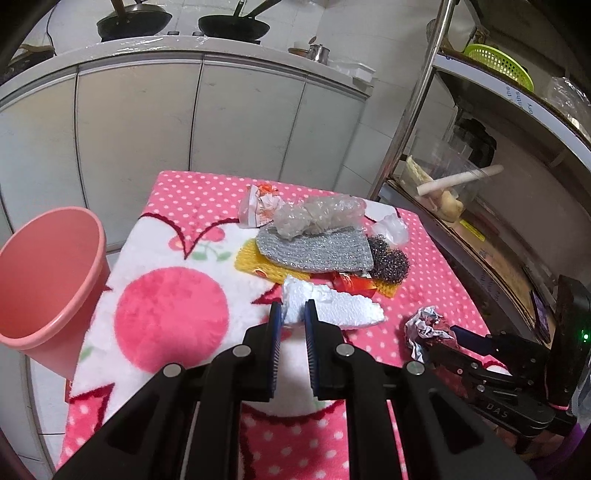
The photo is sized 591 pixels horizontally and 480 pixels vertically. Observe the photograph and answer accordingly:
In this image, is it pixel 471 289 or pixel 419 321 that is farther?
pixel 471 289

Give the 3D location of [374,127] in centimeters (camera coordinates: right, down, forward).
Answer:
(37.9, -58.1, 90.8)

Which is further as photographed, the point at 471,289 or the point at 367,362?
the point at 471,289

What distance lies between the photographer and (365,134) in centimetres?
96.2

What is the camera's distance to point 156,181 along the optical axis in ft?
1.00

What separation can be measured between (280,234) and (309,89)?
0.77 metres

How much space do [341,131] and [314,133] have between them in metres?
0.16

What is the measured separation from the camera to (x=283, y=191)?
370 millimetres

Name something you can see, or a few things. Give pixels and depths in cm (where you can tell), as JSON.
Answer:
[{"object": "silver scrub cloth", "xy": [318, 251], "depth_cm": 24.9}, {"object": "clear plastic wad", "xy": [318, 218]}, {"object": "metal rack", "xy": [417, 111], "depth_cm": 41.6}, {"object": "pink bucket", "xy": [48, 284]}]

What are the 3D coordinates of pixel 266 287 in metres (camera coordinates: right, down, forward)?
(-0.028, 0.037, 0.228)

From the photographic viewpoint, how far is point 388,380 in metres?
0.07

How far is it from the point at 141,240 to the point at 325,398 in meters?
0.24

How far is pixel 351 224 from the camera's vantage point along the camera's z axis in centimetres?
25.8

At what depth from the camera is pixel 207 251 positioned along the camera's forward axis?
0.24m

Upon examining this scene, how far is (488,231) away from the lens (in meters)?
0.54

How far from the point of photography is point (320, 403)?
0.15 meters

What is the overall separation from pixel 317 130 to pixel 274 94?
27.6cm

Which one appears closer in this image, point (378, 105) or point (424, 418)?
point (424, 418)
